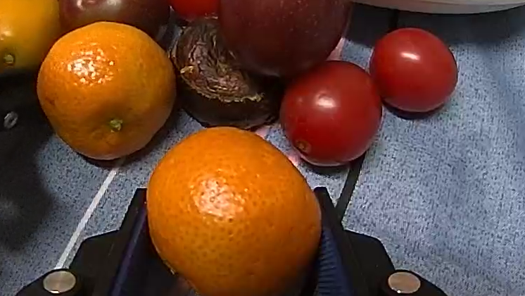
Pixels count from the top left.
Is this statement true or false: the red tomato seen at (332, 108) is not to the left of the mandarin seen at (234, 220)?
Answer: True
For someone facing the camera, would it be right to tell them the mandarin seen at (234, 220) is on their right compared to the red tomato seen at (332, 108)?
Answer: Yes
